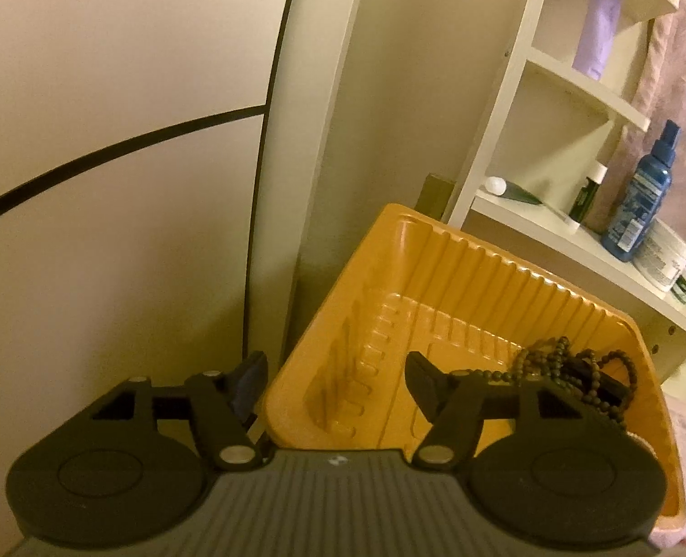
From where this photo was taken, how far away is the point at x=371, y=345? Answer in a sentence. The point at x=371, y=345 is at a depth of 9.0 inches.
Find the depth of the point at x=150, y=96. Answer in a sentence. Relative to the camera, the point at x=150, y=96 sits at a depth of 8.4 inches.
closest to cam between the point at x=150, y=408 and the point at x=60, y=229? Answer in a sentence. Looking at the point at x=150, y=408 and the point at x=60, y=229, what sits nearer the lens is the point at x=150, y=408.
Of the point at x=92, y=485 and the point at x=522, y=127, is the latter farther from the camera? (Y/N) Y
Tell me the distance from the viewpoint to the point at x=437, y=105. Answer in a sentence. In this image, the depth of the point at x=437, y=105 is roughly 12.3 inches.
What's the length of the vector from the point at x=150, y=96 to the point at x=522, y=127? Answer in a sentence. The real-world distance between the point at x=150, y=96 and the point at x=522, y=127 is approximately 13.9 inches.
